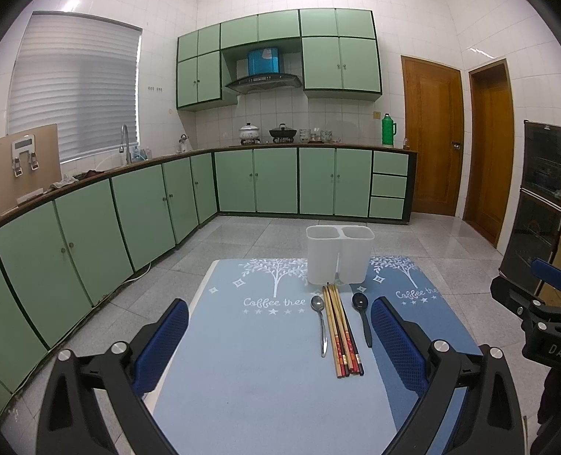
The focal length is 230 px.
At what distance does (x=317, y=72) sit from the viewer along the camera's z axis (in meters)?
1.842

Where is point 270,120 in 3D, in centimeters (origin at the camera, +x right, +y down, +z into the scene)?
(-11.8, -132.2, 255.9)

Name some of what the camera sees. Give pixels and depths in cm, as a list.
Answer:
- black spoon (363, 315): 39.9 cm
- white two-compartment holder (339, 254): 48.5 cm
- metal spoon (320, 322): 40.1 cm
- tabletop (264, 388): 27.1 cm

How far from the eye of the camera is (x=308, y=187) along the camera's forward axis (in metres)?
2.242

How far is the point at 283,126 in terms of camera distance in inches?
88.33

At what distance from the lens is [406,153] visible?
6.122 feet

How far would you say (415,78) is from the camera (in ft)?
6.321

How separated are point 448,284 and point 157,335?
5.473 ft

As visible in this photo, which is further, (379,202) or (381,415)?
(379,202)

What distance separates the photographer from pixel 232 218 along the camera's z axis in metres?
2.490

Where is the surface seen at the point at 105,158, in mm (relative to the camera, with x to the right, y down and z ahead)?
(-1515, -616, 1454)

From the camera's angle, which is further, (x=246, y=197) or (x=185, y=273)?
(x=246, y=197)

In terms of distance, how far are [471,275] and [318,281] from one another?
1.568 meters

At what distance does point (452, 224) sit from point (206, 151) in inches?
116.22

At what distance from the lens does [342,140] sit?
247.0 centimetres

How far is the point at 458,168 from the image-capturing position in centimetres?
219.6

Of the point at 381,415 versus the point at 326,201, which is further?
the point at 326,201

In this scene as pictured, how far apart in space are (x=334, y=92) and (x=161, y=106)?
75.10 inches
